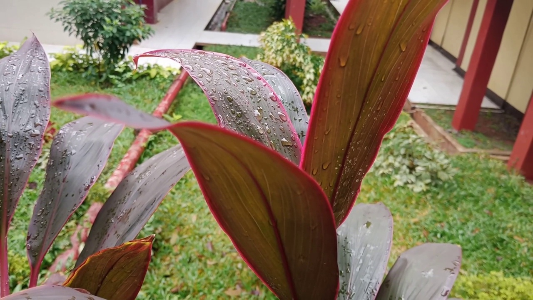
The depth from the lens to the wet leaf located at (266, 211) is 492 millimeters.
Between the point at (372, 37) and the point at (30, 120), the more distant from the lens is the point at (30, 120).
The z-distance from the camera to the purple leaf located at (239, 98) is 543 millimeters.
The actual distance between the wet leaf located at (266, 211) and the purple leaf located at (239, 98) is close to 146 millimeters.
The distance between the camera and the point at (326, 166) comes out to 515 millimeters.
